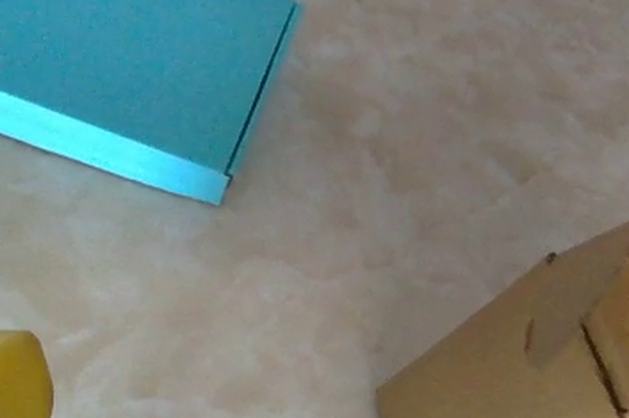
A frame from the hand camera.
1. Panning which way, left or right, would bring the light-blue box at pixel (x=13, y=11) through the centre of the view before it exits?
left
2. Which side of the image centre has room free of the light-blue box at pixel (x=13, y=11), left or right?
right
